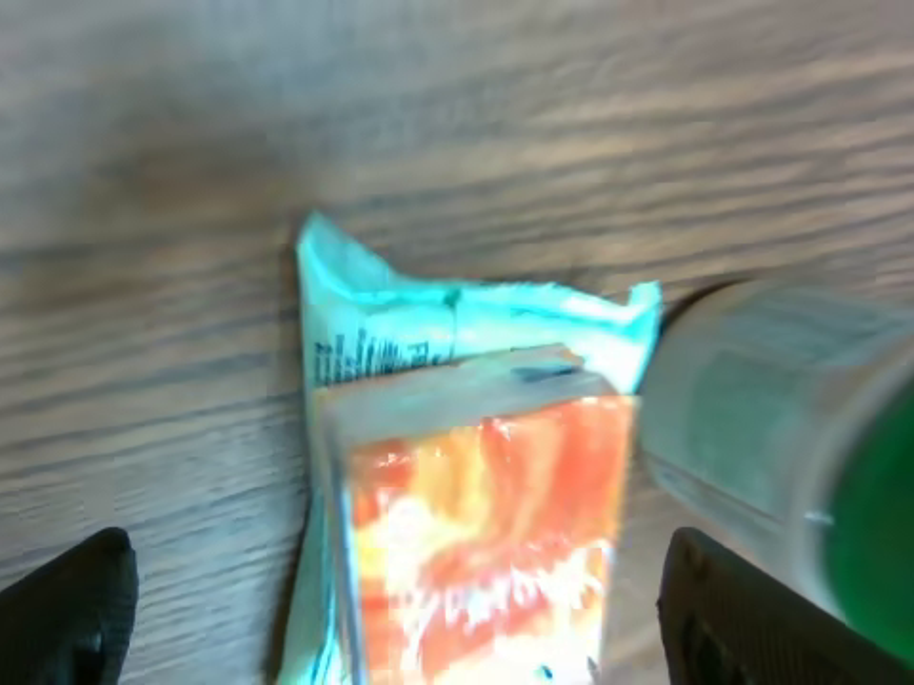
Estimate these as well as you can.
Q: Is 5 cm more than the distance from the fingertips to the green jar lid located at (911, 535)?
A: No.
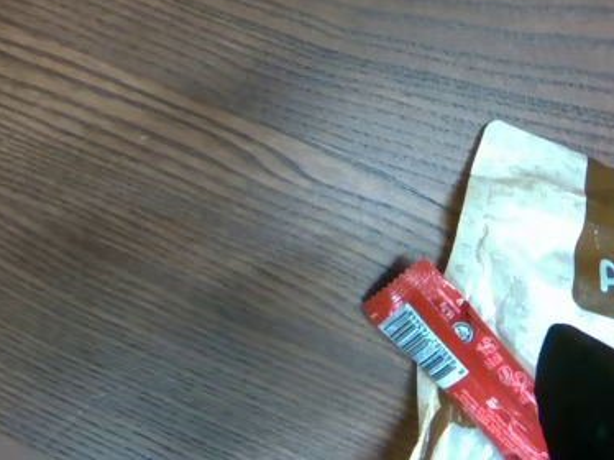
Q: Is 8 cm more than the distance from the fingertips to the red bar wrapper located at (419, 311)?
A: No.
